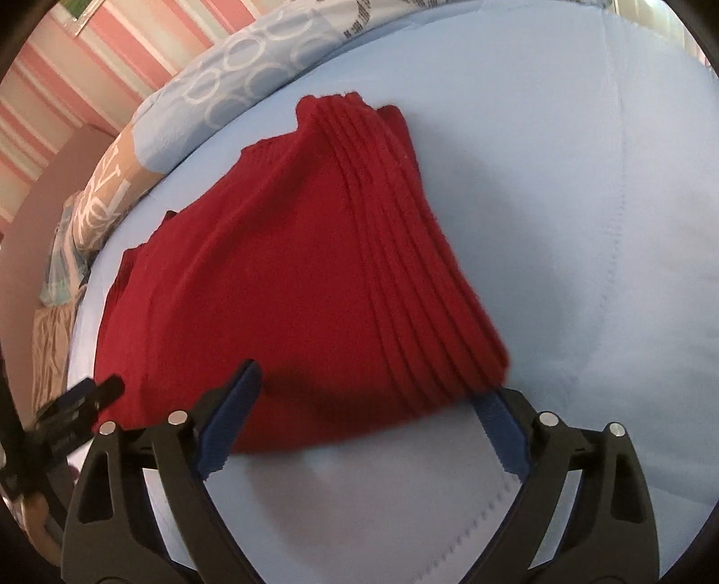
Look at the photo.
Is the spot at pixel (x=422, y=432) less than 0.13 meters from the camera? yes
Okay, the spot at pixel (x=376, y=82) versus the spot at pixel (x=204, y=347): which one's closer to the camera? the spot at pixel (x=204, y=347)
The spot at pixel (x=278, y=207) is how far from the camera? [m] about 0.15 meters
I'm wondering how far the spot at pixel (x=204, y=347) is from the spot at pixel (x=278, y=207). [m] about 0.09 meters
Quick sanity check: the spot at pixel (x=439, y=175) more than 0.4 meters out from the camera? no
How far apart, point to point, are the spot at pixel (x=242, y=487) and the spot at pixel (x=439, y=175)? [m] about 0.23 meters
Camera distance of the spot at pixel (x=291, y=442)? [m] about 0.12 meters
